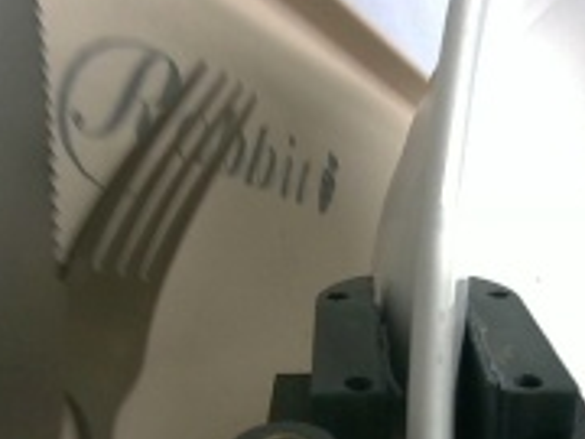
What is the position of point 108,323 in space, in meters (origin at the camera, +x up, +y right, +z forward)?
(-0.020, -0.035, 0.136)

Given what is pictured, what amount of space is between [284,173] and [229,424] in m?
0.07

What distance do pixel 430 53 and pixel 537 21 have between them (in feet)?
0.46

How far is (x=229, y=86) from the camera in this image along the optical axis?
0.574ft

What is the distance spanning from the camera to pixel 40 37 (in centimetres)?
12.9

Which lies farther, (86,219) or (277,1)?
(277,1)

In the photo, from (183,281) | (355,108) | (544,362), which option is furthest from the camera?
(355,108)

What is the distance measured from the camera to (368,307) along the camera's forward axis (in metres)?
0.10

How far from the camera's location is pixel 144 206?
0.15 metres

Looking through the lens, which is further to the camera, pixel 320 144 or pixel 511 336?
pixel 320 144

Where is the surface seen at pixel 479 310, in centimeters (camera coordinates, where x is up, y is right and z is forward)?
(-1.2, 2.5, 9.1)

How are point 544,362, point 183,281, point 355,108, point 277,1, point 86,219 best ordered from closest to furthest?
point 544,362 → point 86,219 → point 183,281 → point 277,1 → point 355,108

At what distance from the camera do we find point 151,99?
151 mm

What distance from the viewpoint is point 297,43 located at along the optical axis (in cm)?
20.3

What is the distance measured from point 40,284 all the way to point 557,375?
0.284 feet

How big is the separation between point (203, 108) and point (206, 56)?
13mm

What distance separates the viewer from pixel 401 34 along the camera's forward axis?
281 mm

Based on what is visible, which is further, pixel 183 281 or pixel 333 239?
pixel 333 239

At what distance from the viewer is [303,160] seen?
0.20m

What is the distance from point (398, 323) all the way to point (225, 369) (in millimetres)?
79

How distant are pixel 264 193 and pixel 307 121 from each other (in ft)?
0.10

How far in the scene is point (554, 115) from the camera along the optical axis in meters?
0.18

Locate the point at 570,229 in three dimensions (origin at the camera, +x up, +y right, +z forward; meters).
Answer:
(-0.003, 0.080, 0.198)
